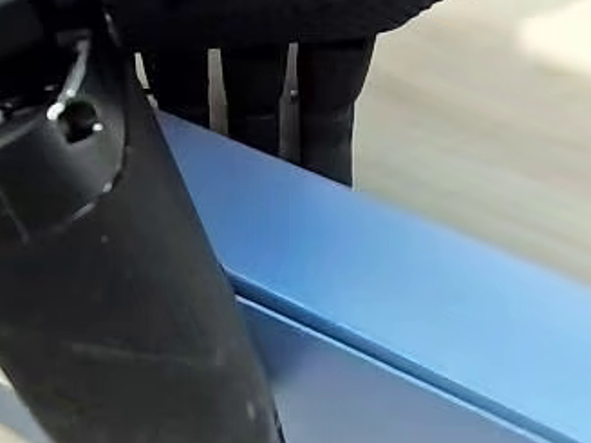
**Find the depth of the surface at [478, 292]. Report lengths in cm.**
9.2cm.

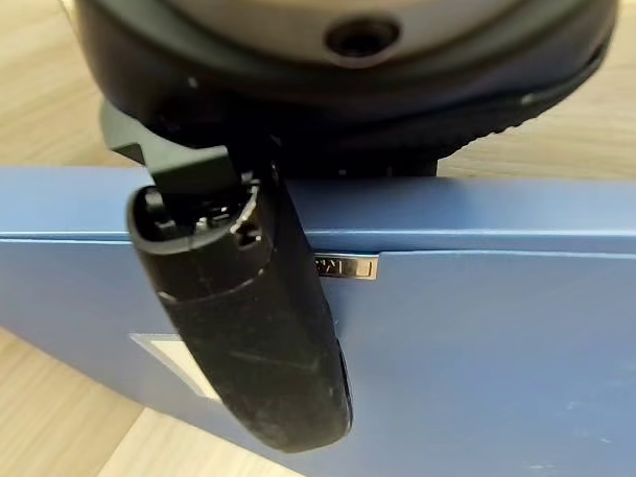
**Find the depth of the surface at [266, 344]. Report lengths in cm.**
6.5cm.

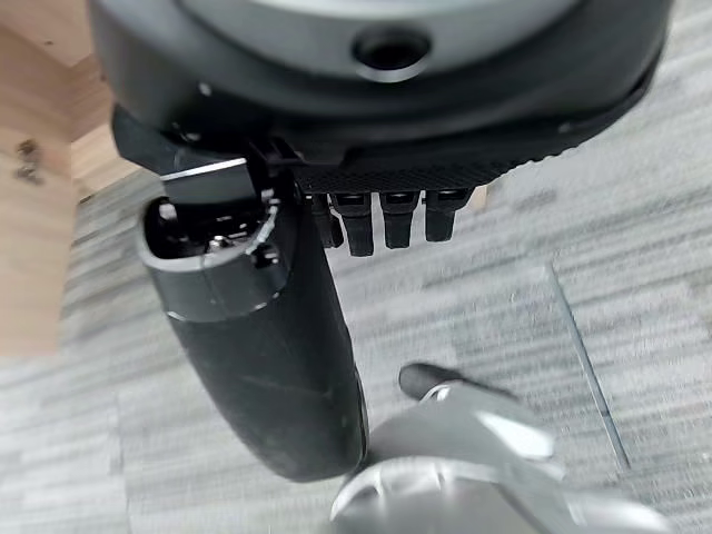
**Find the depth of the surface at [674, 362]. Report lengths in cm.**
46.1cm.

